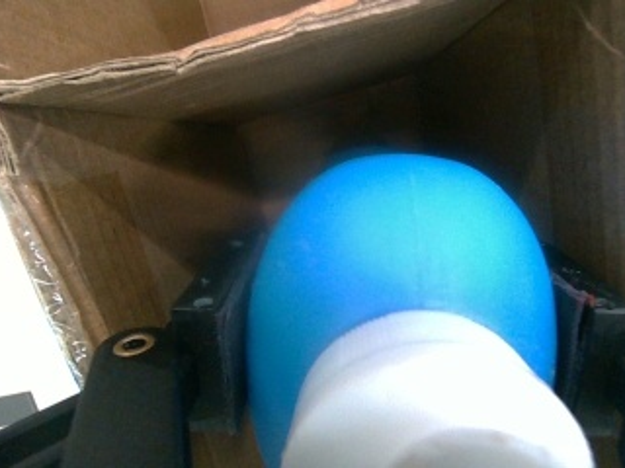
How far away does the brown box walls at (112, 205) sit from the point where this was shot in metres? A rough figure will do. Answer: 0.09
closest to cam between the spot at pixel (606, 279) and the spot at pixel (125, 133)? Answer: spot at pixel (606, 279)
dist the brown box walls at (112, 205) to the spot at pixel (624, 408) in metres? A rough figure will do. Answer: 0.10
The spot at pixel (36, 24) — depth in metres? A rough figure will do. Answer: 0.08
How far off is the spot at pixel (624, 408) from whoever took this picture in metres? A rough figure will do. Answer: 0.07
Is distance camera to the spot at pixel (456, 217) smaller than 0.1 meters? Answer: yes
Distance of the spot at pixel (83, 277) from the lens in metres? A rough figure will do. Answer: 0.08
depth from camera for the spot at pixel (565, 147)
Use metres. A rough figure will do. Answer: 0.08
